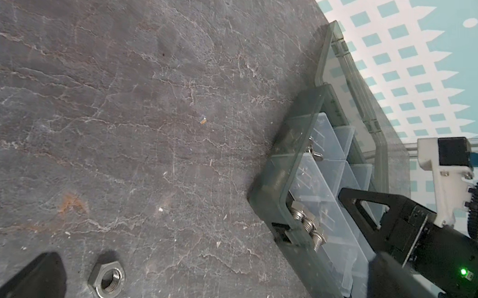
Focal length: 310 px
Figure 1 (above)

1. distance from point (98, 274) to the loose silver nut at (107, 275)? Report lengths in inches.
0.5
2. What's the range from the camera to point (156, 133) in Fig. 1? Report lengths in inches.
10.3
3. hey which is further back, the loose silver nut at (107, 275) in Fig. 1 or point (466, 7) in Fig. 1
point (466, 7) in Fig. 1
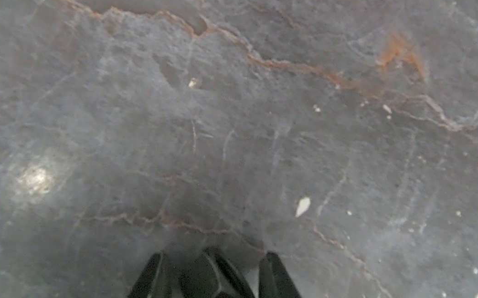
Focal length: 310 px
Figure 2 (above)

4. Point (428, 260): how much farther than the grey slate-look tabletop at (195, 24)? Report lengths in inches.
1.4
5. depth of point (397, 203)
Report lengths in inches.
4.6
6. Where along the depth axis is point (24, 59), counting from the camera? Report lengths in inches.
3.2
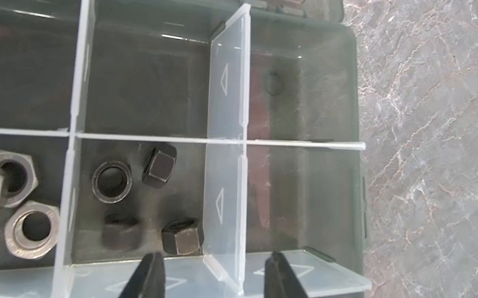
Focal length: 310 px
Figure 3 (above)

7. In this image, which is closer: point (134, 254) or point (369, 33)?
point (134, 254)
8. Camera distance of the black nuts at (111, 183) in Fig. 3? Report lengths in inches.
6.6
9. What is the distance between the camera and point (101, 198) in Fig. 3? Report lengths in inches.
6.2
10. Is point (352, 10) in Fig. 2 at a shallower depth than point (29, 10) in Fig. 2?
No
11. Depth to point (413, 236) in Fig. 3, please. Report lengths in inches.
10.6
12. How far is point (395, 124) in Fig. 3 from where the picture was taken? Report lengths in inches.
10.3
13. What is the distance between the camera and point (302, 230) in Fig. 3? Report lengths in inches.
8.7
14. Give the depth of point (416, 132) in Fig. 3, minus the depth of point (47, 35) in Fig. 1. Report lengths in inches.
3.0
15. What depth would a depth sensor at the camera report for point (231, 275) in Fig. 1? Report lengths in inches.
12.8
